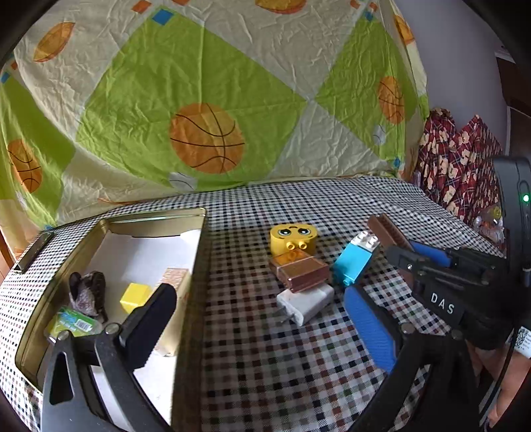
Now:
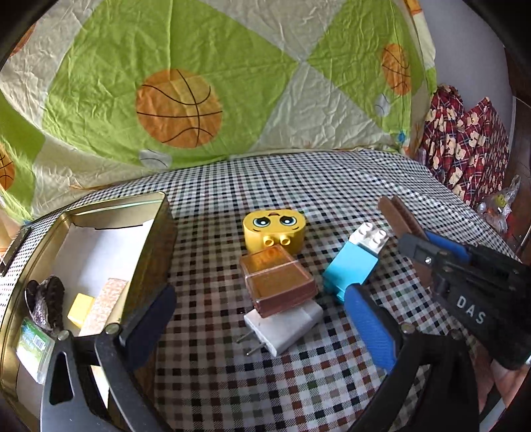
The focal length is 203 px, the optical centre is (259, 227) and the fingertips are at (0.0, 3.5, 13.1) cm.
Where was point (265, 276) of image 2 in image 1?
[292, 266]
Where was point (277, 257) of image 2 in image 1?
[298, 257]
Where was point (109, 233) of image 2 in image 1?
[147, 241]
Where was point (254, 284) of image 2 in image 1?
[285, 270]
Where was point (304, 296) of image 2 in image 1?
[321, 276]
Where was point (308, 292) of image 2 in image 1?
[324, 273]
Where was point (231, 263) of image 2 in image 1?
[260, 264]
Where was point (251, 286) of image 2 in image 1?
[283, 272]
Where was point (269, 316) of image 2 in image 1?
[297, 292]
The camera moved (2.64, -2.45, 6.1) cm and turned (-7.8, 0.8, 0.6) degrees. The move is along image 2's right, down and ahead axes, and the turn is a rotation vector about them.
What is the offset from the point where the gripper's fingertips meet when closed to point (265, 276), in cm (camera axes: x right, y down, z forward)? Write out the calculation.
Match in image 1: (292, 266)
Lens distortion: small
Corrected for the turn = (292, 266) rotated by (7.8, -0.8, -0.6) degrees = (289, 238)
Parallax in y = 238 − 276 = -38 px
Pixels from centre = 238 − 227 = 11 px
Depth = (focal length × move down − pixels from centre × move ahead) ÷ parallax = (203 × (-2.45) − 11 × 6.1) ÷ (-38) = (-497.35 − 67.1) ÷ (-38) = -564.45 ÷ (-38) = 14.9 cm
Right of the camera = (x − centre x) × depth ÷ focal length = (265 − 259) × 14.9 ÷ 203 = 0.4 cm
Down from the camera = (y − centre y) × depth ÷ focal length = (276 − 227) × 14.9 ÷ 203 = 3.6 cm
Offset = (right, down, depth) − fingertips = (0.4, 3.6, 14.9) − (0.0, 3.5, 13.1) = (0.4, 0.1, 1.8) cm
Between the fingers? no
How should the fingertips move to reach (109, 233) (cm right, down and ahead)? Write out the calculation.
Match in image 1: (147, 241)
Lens distortion: too large to triangulate
Depth by eye ≈ 22.7 cm
Right of the camera ≈ -20.9 cm
Down from the camera ≈ 0.9 cm
Offset = (right, down, depth) − fingertips = (-20.9, 0.9, 22.7) − (0.0, 3.5, 13.1) = (-20.9, -2.6, 9.6) cm
Between the fingers? no
